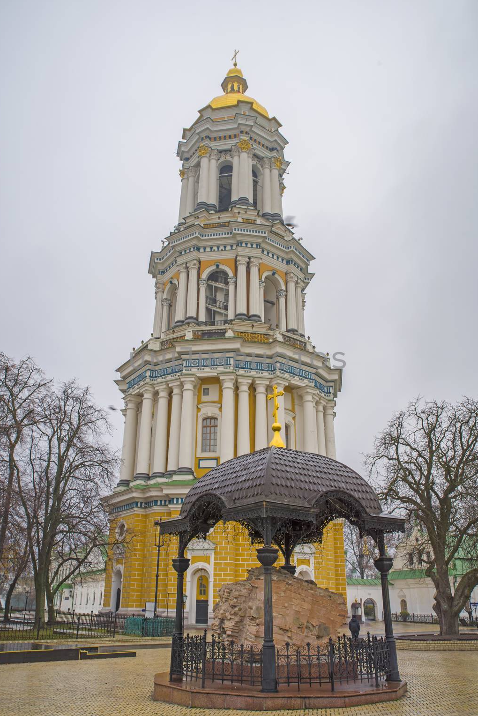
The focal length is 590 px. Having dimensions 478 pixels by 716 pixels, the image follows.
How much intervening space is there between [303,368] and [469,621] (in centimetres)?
2328

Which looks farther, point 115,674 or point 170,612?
point 170,612

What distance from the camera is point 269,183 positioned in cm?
4117

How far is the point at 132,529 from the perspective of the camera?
30.0m

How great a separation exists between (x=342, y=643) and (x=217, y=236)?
29845mm

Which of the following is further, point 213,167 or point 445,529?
point 213,167

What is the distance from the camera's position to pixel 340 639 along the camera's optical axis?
34.5ft

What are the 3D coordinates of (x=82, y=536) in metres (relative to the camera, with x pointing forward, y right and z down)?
(27.72, -7.40, 8.46)

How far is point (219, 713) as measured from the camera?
28.2 feet

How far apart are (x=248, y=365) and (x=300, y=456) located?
20.7 m

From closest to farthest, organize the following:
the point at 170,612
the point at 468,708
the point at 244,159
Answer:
the point at 468,708 < the point at 170,612 < the point at 244,159

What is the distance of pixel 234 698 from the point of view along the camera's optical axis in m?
8.88

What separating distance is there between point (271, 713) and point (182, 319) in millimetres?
28292

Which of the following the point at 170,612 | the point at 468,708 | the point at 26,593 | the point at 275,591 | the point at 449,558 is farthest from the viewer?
the point at 26,593

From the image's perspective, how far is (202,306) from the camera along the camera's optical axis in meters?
36.0

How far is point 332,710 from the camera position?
28.5 ft

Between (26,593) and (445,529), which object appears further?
(26,593)

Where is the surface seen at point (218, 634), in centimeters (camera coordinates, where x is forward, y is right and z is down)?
(1114, -39, 525)

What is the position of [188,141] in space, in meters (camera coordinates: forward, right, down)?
(42.95, -3.70, -15.86)

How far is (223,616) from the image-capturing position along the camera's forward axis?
1148 centimetres

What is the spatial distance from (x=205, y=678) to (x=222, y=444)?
20184 millimetres

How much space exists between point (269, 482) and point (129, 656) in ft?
33.1

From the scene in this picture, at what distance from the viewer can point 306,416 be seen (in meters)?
32.9
